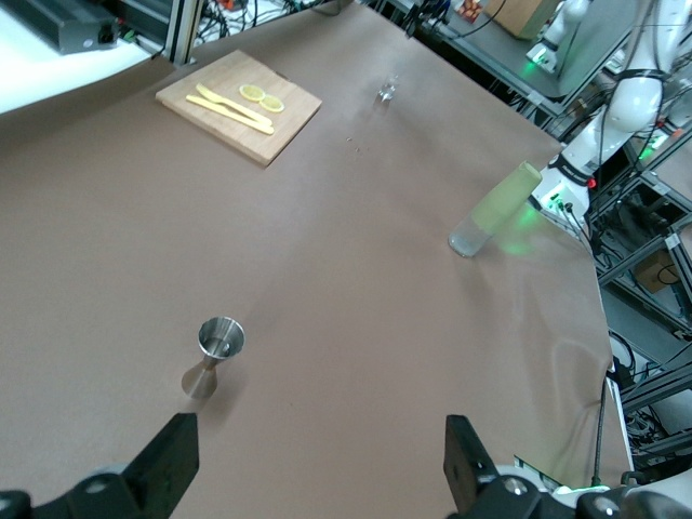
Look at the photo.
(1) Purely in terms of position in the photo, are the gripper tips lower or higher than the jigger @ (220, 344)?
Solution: Lower.
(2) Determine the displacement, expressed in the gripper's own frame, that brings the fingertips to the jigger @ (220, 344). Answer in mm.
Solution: 127 millimeters to the left / 46 millimeters down / 271 millimeters forward.
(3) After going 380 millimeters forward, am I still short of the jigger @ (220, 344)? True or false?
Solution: False.
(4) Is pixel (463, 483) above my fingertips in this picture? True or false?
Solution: False.
